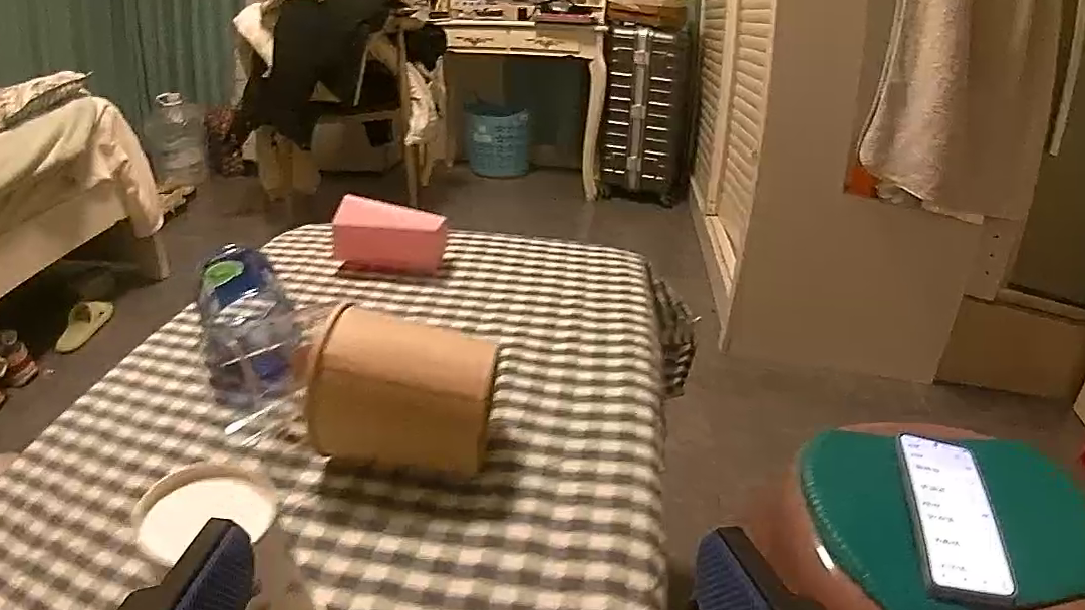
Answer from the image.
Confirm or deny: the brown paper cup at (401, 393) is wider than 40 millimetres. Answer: Yep
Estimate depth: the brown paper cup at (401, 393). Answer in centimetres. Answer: That's 28.9 centimetres.
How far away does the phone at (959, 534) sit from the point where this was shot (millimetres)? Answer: 309 millimetres or so.
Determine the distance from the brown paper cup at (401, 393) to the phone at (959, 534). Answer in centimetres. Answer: Roughly 37.2 centimetres.
